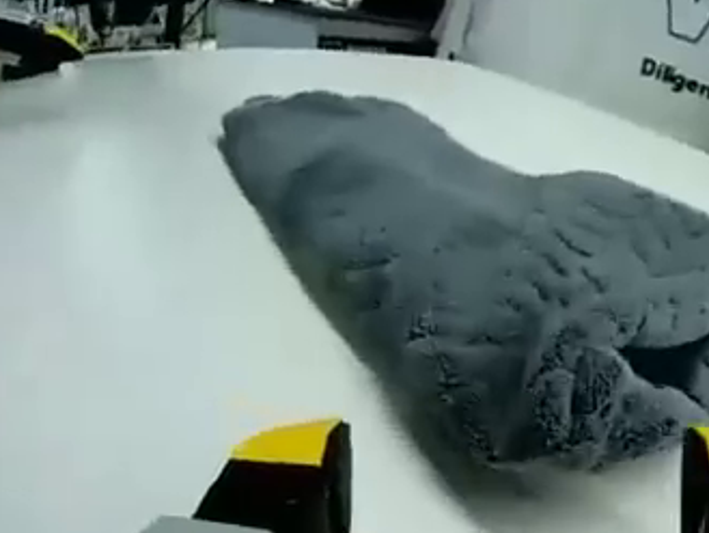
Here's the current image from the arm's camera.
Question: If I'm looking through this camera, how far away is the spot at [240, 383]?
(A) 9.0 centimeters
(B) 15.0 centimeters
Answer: (B)

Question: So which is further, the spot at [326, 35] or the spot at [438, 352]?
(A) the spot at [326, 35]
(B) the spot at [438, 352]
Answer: (A)

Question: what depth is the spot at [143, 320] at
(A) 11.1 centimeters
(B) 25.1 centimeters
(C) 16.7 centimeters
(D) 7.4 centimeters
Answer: (C)

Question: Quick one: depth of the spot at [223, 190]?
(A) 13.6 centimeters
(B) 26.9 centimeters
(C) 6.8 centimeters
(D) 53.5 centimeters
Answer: (B)

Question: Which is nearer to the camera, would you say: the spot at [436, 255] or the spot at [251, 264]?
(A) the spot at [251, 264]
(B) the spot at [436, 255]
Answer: (B)

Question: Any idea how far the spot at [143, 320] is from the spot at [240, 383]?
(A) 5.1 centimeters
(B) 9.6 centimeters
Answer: (A)

